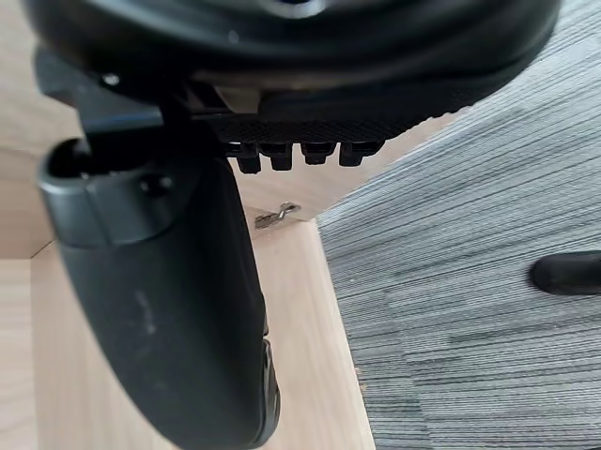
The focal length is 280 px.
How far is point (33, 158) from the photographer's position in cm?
27.8

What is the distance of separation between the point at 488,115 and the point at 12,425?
0.988 m

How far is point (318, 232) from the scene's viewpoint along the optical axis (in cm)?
73.7

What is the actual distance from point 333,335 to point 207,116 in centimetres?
62.8

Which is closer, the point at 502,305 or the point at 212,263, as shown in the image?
the point at 212,263

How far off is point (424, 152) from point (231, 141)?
62.0cm

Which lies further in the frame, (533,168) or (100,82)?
(533,168)

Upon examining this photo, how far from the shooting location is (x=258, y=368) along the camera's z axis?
0.273ft

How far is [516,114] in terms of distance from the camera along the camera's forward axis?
0.526 m

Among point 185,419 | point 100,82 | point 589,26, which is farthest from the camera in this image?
point 589,26

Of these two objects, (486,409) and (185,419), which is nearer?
(185,419)

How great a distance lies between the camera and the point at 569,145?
0.479 m

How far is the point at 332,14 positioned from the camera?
40 millimetres

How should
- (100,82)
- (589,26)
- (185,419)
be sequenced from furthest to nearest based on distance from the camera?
(589,26), (185,419), (100,82)

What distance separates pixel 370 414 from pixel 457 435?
17.4 cm

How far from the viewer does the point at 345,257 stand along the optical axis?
2.278 feet

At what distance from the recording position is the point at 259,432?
9.1 centimetres

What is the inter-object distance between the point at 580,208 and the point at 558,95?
0.206 m

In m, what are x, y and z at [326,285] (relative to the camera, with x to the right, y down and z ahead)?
(0.049, 0.136, 0.663)

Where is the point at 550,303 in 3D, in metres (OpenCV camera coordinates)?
(0.415, 0.128, 0.474)

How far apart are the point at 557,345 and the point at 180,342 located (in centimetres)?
62.3

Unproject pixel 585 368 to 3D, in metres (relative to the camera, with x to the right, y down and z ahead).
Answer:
(0.448, 0.227, 0.439)

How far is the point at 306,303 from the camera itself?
26.06 inches
